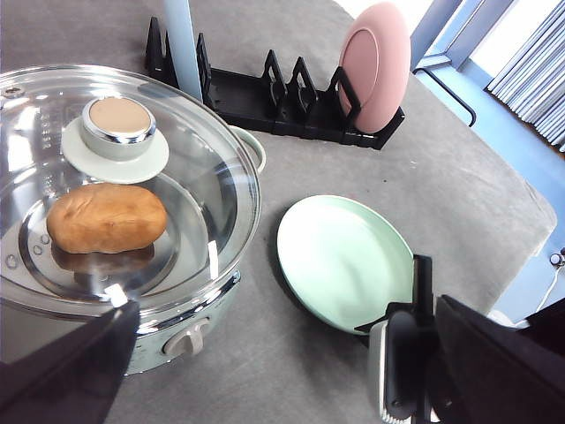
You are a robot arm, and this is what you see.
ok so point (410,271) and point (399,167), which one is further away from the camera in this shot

Point (399,167).

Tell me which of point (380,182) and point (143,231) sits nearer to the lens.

Point (143,231).

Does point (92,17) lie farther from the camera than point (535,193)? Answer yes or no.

No.

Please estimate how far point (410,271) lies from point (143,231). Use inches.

14.8 inches.

